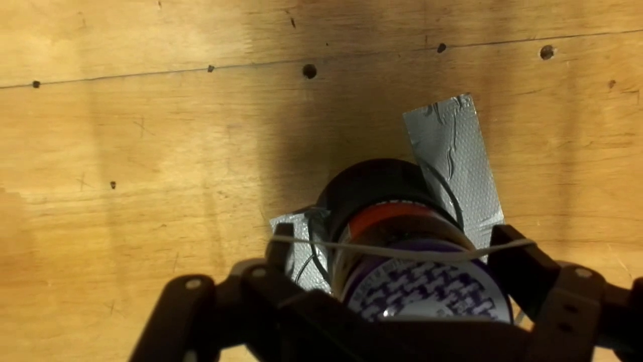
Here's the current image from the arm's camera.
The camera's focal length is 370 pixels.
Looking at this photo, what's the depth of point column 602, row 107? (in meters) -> About 0.254 m.
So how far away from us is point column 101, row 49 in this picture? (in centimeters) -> Around 26.0 cm.
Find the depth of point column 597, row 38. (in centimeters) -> About 24.6 cm.
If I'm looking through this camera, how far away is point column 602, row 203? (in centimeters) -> I'd estimate 26.6 cm.
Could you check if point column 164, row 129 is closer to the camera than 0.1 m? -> No
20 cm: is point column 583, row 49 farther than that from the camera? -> Yes
